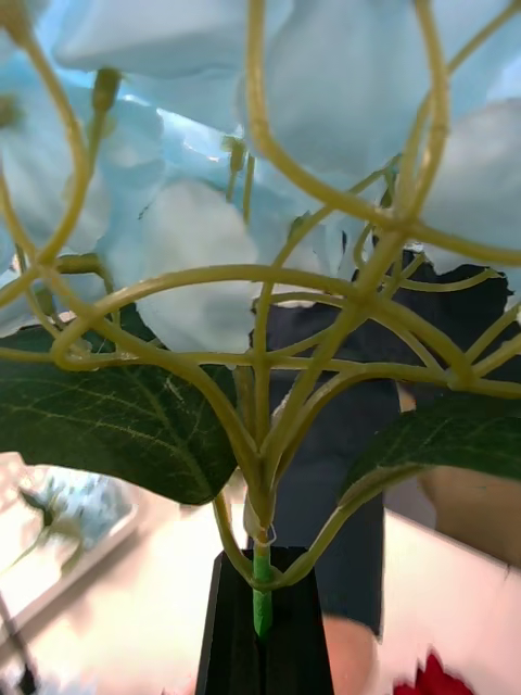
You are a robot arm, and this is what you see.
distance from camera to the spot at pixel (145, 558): 0.576 m
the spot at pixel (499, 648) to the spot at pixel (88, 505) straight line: 0.496 m
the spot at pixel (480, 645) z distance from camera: 0.403 m
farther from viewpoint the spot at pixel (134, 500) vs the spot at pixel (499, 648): the spot at pixel (134, 500)
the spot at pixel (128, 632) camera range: 0.492 m
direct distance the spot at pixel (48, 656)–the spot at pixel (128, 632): 0.096 m
